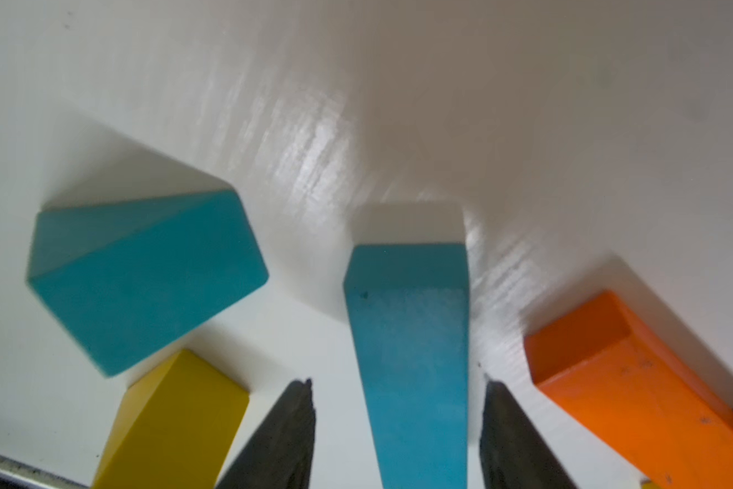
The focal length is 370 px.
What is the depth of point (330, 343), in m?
0.12
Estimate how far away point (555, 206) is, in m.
0.09
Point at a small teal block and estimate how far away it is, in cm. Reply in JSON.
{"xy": [407, 282], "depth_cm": 8.3}
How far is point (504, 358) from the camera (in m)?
0.11
